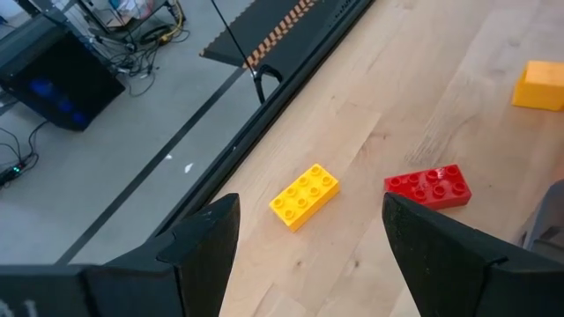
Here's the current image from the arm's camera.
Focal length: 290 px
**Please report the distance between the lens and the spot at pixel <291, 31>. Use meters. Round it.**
about 1.71m

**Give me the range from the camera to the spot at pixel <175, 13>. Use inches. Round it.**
about 93in

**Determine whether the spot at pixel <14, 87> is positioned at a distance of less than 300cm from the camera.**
yes

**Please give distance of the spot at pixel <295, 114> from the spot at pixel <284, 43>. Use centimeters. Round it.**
about 145cm

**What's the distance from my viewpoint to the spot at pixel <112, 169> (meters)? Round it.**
about 1.64m

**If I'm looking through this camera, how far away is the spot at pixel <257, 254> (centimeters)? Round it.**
about 27cm

